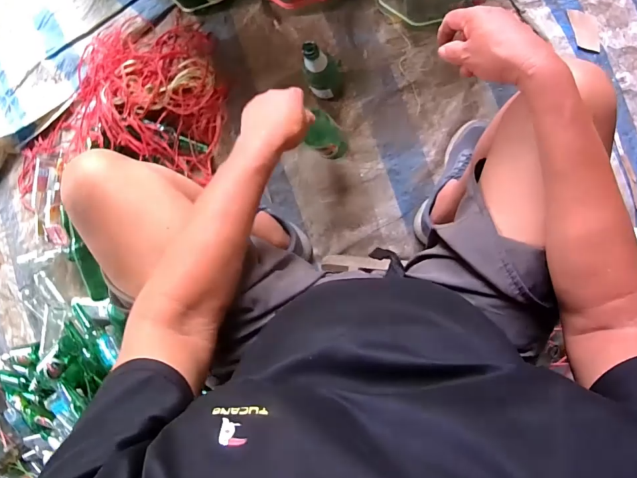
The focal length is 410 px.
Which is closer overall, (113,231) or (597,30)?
(113,231)

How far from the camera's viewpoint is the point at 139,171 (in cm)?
45.7

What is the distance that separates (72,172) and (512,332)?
53.9cm

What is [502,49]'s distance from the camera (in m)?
0.315

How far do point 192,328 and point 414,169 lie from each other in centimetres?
61.8

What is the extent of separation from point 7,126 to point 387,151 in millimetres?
1176

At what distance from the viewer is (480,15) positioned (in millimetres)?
333

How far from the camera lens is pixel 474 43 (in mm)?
340

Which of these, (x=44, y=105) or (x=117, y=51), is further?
(x=44, y=105)

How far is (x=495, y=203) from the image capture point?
1.378ft

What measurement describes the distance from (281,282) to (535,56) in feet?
1.264

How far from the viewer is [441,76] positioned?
2.648 ft

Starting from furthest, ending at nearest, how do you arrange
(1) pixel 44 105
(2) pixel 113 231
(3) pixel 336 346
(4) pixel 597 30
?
(1) pixel 44 105
(4) pixel 597 30
(2) pixel 113 231
(3) pixel 336 346

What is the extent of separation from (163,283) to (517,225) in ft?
1.198

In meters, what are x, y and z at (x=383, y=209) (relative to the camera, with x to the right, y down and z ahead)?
(0.137, -0.060, 0.865)

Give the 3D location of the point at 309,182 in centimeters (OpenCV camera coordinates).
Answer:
(-2.0, -12.3, 89.2)

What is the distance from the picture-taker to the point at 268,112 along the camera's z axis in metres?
0.498

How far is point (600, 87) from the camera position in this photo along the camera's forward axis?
32.0 cm

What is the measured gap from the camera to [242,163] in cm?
44.4

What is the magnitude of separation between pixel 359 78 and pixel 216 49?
0.349 m

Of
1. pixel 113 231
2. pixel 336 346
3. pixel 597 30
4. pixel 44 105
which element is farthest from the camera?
pixel 44 105

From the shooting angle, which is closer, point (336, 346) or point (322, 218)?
point (336, 346)

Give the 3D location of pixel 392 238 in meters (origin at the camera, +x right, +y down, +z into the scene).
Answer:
(0.159, 0.001, 0.871)
